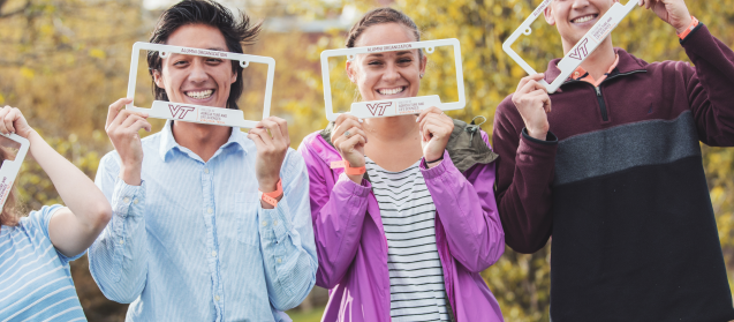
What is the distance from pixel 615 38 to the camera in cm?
661

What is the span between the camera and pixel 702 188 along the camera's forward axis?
124 inches

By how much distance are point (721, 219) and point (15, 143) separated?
21.5 ft

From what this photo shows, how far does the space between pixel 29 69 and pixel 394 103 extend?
5.71 metres

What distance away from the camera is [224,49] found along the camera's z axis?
10.9ft

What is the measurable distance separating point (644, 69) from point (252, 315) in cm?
201

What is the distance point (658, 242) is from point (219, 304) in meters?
1.83

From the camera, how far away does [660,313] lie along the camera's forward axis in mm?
3037

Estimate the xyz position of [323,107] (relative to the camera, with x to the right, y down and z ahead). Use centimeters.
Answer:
(-46, -56, 778)

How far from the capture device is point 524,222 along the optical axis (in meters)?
3.30

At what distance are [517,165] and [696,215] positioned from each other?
2.46 feet

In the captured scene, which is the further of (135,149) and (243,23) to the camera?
(243,23)

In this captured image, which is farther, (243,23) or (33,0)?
(33,0)

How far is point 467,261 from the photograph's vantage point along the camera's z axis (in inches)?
126

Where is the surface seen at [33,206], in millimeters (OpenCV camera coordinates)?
(-3382, 456, 7329)

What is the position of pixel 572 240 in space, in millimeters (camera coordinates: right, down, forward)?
(875, 340, 3178)

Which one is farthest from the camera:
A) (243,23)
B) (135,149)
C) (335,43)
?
(335,43)

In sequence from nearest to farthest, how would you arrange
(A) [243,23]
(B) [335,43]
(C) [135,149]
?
(C) [135,149] < (A) [243,23] < (B) [335,43]

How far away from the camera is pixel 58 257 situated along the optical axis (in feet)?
9.74

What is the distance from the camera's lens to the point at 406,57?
3432 millimetres

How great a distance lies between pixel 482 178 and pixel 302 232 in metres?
0.90

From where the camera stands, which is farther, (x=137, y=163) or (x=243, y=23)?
(x=243, y=23)

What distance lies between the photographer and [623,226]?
3125 millimetres
